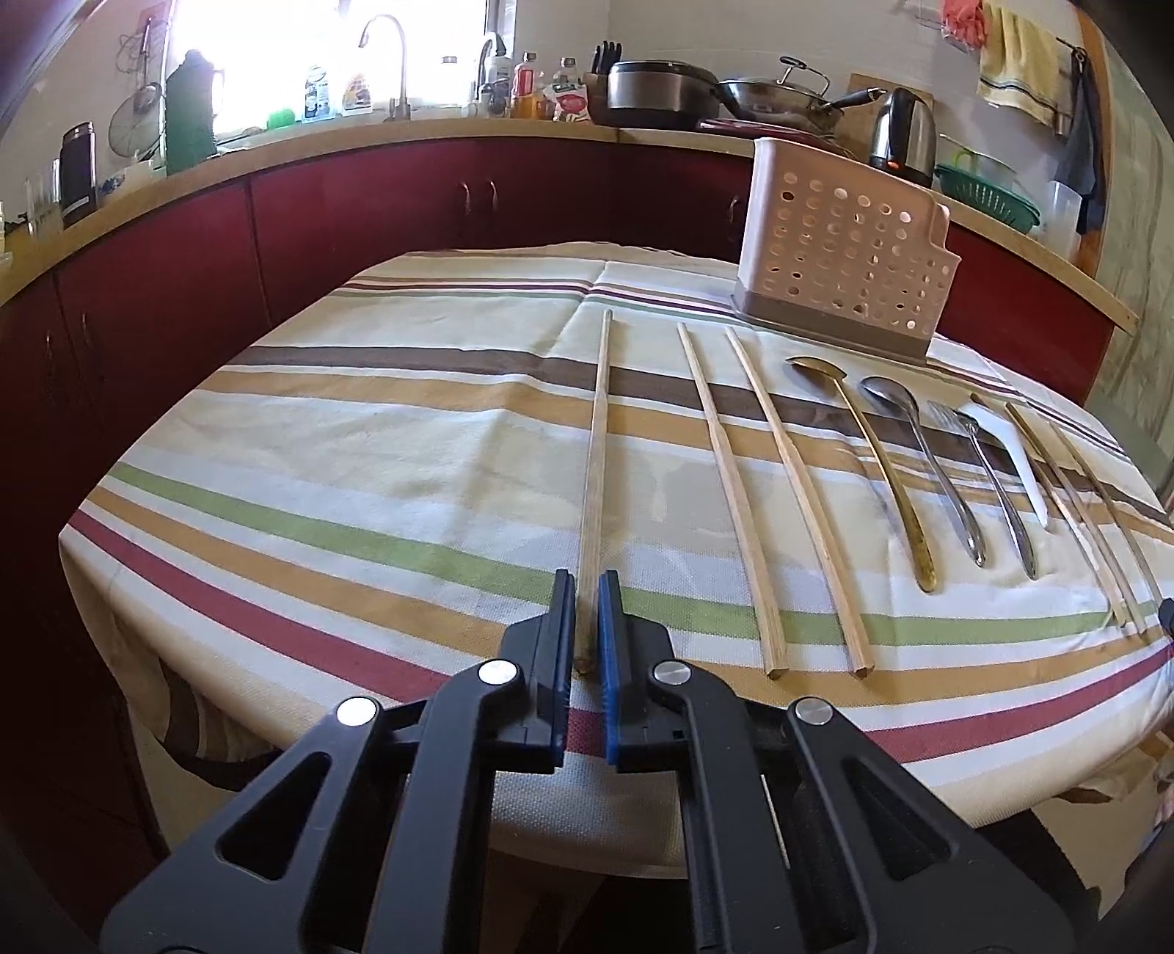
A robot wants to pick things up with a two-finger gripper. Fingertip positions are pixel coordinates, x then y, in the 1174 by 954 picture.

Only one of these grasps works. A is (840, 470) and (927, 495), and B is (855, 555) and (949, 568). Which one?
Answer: A

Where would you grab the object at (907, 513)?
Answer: [[858, 467], [903, 475]]

